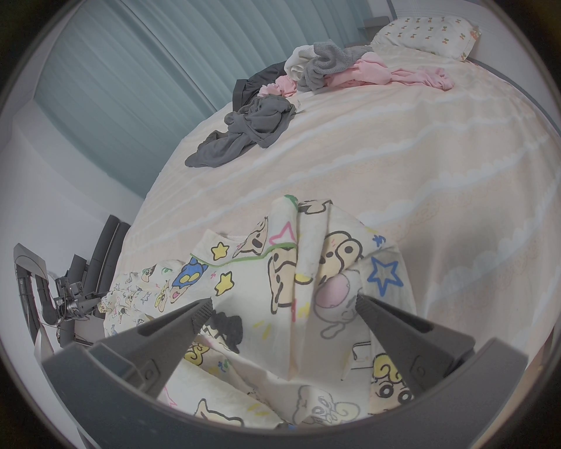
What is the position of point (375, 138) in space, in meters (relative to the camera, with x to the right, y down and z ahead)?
(0.114, -0.103, 0.147)

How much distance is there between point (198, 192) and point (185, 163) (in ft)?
0.81

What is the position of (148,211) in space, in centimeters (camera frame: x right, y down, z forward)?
(-50.3, -5.1, 46.5)

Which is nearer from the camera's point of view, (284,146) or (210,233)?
(210,233)

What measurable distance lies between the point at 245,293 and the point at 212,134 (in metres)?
0.45

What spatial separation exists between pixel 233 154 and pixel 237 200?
13.2cm

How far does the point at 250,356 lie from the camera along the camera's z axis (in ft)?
0.23

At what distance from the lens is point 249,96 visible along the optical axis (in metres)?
0.42

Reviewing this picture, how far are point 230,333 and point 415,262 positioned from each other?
0.431ft

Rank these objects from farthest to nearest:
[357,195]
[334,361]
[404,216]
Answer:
1. [357,195]
2. [404,216]
3. [334,361]

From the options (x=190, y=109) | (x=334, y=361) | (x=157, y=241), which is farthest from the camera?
(x=190, y=109)

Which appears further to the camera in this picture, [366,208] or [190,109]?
[190,109]

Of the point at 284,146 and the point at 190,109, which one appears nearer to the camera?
the point at 284,146

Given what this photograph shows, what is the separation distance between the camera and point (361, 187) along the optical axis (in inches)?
5.06

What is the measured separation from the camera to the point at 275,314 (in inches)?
3.07

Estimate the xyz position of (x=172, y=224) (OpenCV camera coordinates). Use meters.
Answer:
(-0.229, -0.002, 0.282)

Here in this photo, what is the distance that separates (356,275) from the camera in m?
0.10

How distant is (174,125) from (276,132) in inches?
62.04

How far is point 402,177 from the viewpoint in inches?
4.43

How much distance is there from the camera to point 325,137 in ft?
0.61

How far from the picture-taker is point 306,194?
0.15 metres

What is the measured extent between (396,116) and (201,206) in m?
0.34

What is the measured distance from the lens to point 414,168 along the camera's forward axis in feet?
0.36
